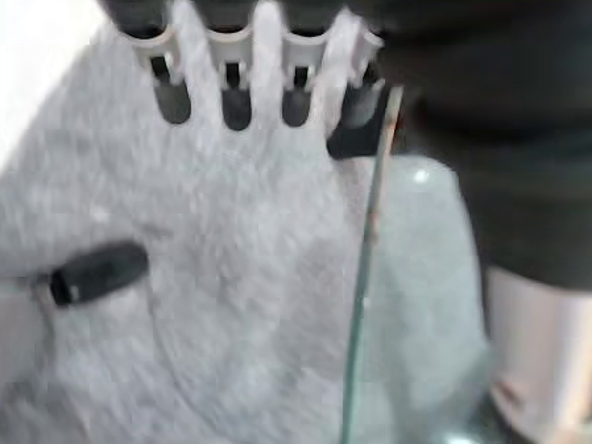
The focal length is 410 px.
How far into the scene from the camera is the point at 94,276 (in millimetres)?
513

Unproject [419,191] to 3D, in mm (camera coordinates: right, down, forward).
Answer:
(82, -20, 278)

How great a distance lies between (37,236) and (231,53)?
525mm

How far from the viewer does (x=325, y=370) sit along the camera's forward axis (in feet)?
2.11

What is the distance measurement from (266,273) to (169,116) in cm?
49.7

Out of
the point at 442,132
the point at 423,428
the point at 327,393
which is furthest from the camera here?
the point at 327,393

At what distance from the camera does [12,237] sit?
519 mm

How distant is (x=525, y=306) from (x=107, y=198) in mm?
591

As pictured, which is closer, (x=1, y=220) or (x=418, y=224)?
(x=418, y=224)

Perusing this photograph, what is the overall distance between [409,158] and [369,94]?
5.89 inches

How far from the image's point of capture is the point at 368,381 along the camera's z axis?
0.810 ft

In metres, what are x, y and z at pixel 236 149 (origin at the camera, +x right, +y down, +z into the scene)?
(-0.094, -0.114, 0.632)

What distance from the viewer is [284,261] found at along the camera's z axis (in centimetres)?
64.0

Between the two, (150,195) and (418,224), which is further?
(150,195)

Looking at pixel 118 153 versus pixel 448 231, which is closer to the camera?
pixel 448 231

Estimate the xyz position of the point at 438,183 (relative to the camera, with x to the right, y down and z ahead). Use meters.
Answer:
(0.096, -0.026, 0.284)

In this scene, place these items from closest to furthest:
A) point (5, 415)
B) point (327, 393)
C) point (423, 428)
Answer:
point (423, 428), point (5, 415), point (327, 393)

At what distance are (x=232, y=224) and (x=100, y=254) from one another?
190 millimetres

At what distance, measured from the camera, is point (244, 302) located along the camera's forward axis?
61.2 centimetres

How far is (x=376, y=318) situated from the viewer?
25.5 cm

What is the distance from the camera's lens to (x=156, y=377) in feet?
1.84

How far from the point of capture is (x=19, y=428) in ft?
1.66

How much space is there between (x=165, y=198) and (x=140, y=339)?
0.20m
